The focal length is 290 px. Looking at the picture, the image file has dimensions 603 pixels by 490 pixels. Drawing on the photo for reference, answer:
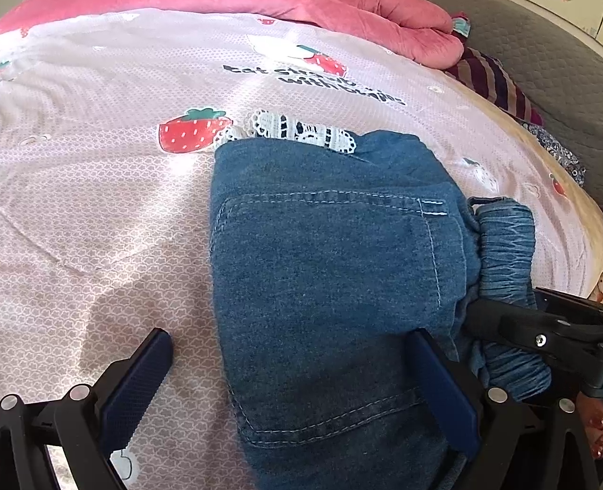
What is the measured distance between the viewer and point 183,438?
8.6 centimetres

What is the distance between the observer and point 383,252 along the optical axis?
108 mm

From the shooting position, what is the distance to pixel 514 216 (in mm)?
122

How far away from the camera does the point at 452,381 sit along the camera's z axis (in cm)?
7.1

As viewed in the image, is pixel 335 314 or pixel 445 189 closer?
pixel 335 314

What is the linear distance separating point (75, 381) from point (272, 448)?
0.083 m

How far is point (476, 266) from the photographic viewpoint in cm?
12.1

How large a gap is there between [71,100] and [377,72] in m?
0.434

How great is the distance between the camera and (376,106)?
0.313 metres

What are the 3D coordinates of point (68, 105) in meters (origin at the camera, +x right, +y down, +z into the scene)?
(-0.220, -0.137, 0.186)

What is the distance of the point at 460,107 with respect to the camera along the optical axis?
1.405ft

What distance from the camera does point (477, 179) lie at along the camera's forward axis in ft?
0.864

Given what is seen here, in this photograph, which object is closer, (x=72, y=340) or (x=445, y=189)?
(x=72, y=340)

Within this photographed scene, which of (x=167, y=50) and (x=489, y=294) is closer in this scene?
(x=489, y=294)

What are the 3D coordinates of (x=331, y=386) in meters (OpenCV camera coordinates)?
(0.011, 0.048, 0.091)

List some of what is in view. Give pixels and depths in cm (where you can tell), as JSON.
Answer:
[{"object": "bed", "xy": [52, 218], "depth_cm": 12.0}, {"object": "lace hem", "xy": [302, 135]}]

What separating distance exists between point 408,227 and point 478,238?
0.048 m

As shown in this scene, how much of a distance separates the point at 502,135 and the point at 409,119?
25.9 centimetres
